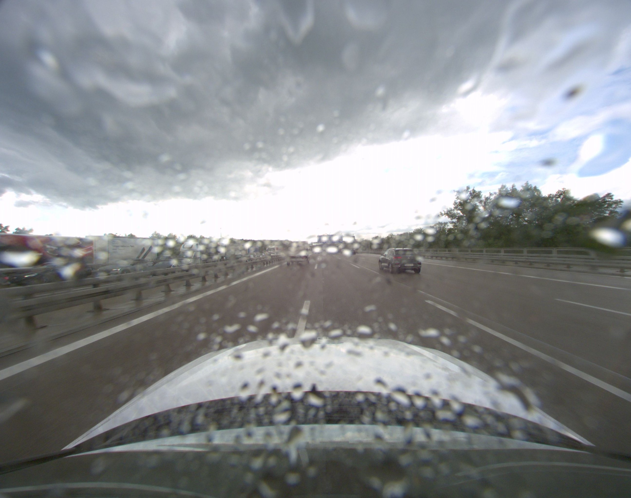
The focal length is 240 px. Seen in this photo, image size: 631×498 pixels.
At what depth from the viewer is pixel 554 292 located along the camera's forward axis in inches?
297

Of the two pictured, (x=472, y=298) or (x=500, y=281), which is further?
(x=500, y=281)

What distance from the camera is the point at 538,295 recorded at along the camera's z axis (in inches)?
281

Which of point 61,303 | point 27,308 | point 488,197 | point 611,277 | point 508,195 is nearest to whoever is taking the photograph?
point 27,308

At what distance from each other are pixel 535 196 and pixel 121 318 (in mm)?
53320

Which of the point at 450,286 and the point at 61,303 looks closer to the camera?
the point at 61,303

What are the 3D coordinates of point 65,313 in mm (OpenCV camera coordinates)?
(-5845, 1499, 5425)

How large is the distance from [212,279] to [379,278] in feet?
27.3

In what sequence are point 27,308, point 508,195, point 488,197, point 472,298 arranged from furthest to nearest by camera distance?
1. point 488,197
2. point 508,195
3. point 472,298
4. point 27,308

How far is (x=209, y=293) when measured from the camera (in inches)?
329

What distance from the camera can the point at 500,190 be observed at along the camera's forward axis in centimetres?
4060

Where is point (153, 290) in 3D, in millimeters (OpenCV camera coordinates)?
(-5914, 1528, 8418)

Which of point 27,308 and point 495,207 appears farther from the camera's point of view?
point 495,207

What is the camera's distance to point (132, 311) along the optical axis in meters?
5.90

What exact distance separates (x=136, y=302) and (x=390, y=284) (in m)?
8.62

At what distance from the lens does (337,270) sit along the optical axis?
16.4 metres

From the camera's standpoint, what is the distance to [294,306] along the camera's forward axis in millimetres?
6336

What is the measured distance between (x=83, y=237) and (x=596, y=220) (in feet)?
232

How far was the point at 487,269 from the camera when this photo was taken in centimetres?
1579

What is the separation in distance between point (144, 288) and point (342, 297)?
5989mm

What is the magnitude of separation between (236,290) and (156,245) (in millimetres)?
31894

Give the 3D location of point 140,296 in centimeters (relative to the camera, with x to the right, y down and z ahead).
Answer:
(-548, 149, 721)

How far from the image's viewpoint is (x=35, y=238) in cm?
1941
